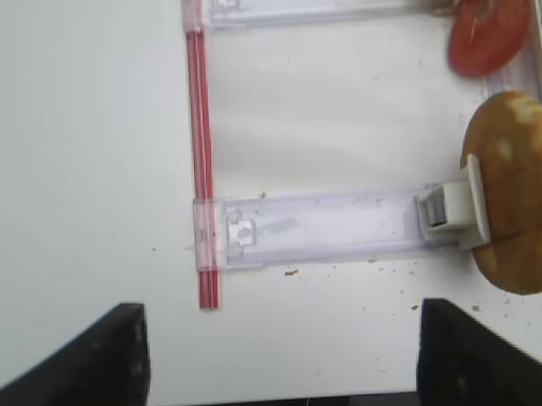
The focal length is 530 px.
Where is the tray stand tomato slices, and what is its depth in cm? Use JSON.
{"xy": [489, 32], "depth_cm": 28.3}
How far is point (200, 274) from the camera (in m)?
0.287
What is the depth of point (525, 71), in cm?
29.0
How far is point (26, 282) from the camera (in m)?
0.288
